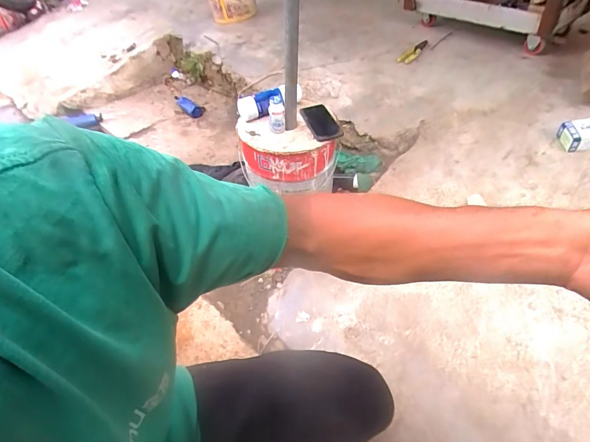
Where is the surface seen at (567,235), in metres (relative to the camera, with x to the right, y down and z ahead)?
(0.209, 0.011, 0.274)

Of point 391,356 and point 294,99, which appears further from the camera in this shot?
point 294,99

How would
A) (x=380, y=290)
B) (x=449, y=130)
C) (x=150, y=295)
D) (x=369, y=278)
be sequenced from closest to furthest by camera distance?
(x=150, y=295)
(x=369, y=278)
(x=380, y=290)
(x=449, y=130)

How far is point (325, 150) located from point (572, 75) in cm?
99.9

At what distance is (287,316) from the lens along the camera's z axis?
0.959 meters

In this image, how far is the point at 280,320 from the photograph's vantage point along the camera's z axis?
96.1 centimetres

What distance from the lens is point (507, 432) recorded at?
700 millimetres

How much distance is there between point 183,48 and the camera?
216.5 cm

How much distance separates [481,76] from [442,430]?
1.270 m

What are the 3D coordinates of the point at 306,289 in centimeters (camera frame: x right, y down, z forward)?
(3.2, 19.1, 99.9)

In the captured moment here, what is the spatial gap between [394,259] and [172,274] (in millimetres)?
200

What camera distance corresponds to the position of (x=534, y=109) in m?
1.213

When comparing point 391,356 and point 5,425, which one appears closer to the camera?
point 5,425

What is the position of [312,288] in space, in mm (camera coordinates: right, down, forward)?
(48, 189, 998)

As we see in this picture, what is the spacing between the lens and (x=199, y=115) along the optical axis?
1.920 meters

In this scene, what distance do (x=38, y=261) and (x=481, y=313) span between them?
0.889 metres

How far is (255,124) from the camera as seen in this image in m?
1.047

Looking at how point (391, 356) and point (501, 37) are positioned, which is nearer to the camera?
point (391, 356)

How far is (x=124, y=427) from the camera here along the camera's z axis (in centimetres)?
23.1

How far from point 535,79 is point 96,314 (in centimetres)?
161.1

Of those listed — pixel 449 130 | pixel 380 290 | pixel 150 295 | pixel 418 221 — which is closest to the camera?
pixel 150 295

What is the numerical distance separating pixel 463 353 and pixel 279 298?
47.7 cm

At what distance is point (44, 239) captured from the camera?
0.635 feet
